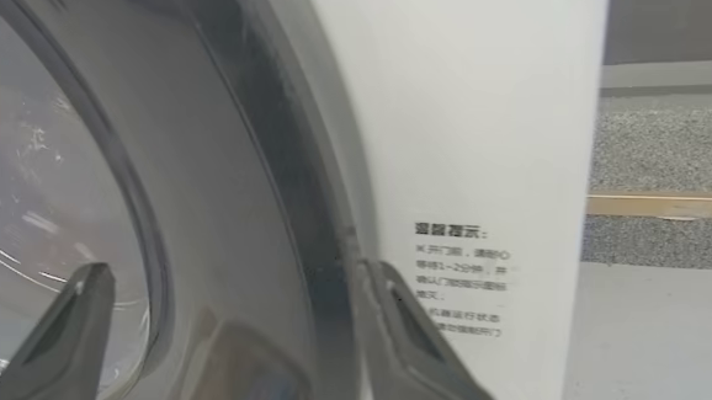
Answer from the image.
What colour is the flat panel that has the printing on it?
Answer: The panel is white.
how far between the printed notice at (466, 281) and the surface at (430, 198)
Reply in plain English.
Answer: approx 34 mm
Depth estimate for the surface at (519, 293), please. Reply in plain English.
Answer: It's roughly 215 mm from the lens.
Which sits in front relative to the camera, the surface at (293, 374) or the surface at (426, 267)? Reply in plain English.
Answer: It looks like the surface at (293, 374) is nearer.
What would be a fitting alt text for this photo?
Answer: A gripper reaches toward the round door of a white front-loading washing machine.
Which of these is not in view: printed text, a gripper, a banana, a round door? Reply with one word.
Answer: Banana
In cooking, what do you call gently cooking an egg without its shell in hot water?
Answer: Poaching
Distance from camera to the printed notice at (466, 281): does it exceed 300 mm?
Answer: nope
